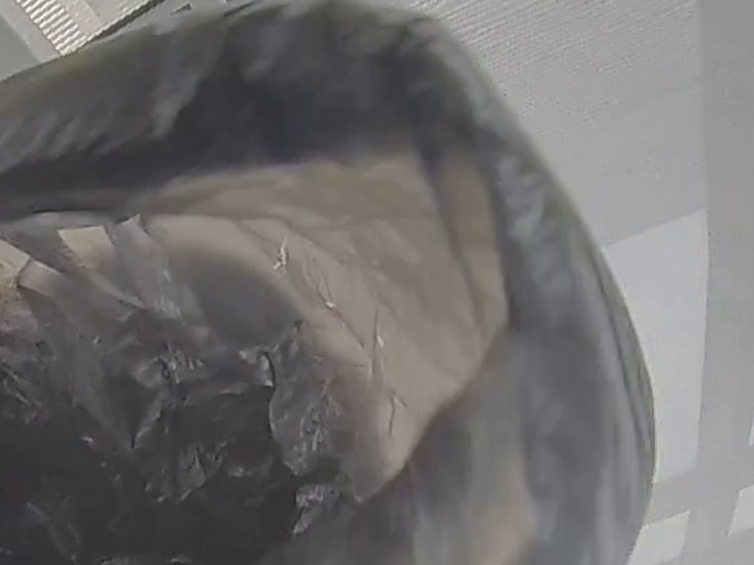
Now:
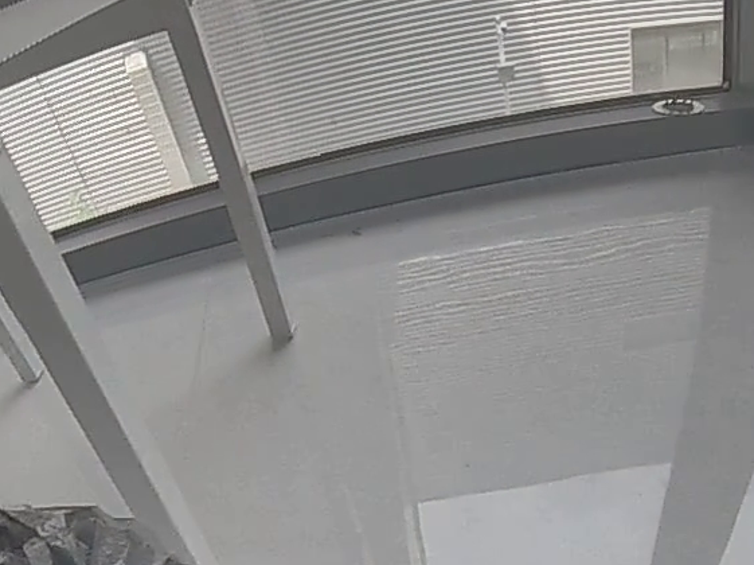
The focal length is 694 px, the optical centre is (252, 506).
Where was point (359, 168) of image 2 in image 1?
out of view
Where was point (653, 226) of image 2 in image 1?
out of view
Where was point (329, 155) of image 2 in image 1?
out of view
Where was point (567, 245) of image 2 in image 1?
out of view
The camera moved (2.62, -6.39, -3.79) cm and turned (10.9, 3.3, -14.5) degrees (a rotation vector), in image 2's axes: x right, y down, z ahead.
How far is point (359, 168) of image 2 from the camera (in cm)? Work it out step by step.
Match in image 1: out of view, so can't triangulate
Depth: about 84.2 cm
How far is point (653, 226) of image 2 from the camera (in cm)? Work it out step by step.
Match in image 1: out of view, so can't triangulate
Depth: about 70.0 cm
